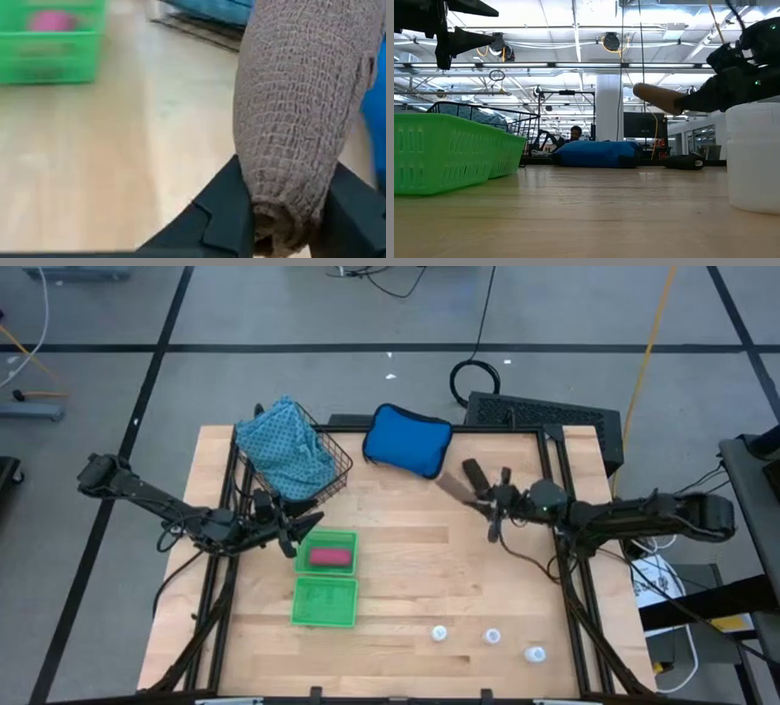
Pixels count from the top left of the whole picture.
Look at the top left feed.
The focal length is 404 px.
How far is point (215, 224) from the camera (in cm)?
6.6
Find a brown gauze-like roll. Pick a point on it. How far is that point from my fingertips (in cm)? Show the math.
Where the fingertips would meet: at (276, 168), depth ≈ 10.9 cm
Brown gauze-like roll: at (316, 60), depth ≈ 9.4 cm
Ahead = object depth − fingertip depth = 9.4 − 10.9 = -1.5 cm
Right of the fingertips ≈ 0.8 cm
Down from the fingertips ≈ -2.7 cm
Distance = √(ahead² + right² + down²) = √((-1.5)² + 0.8² + (-2.7)²) = 3.2 cm
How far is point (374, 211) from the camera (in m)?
0.071
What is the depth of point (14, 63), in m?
0.342
